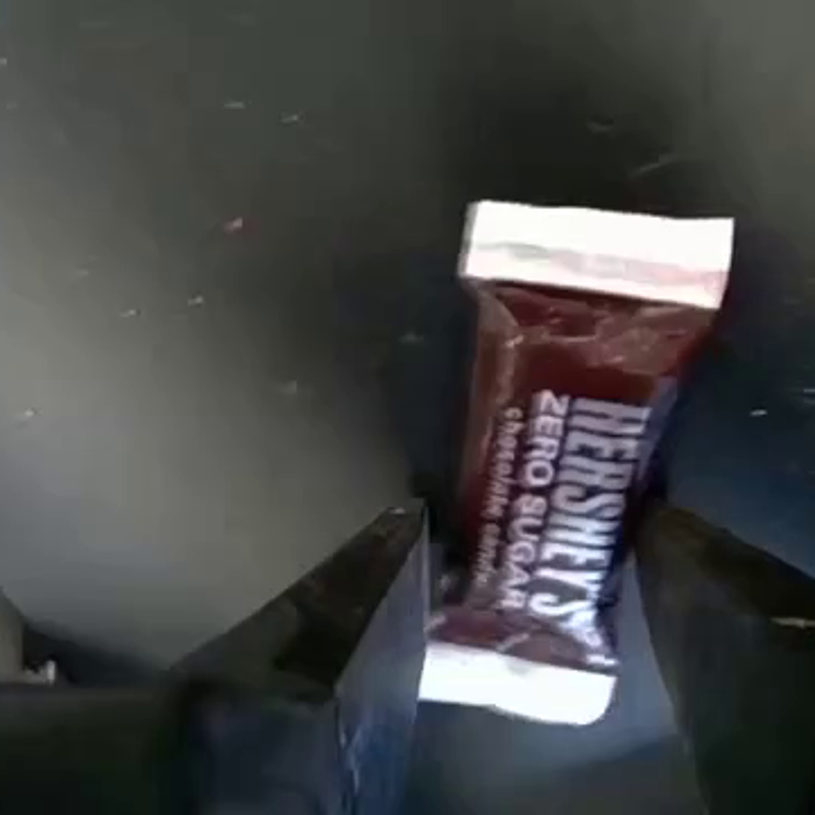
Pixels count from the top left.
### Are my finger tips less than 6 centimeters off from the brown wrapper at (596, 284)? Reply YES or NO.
YES

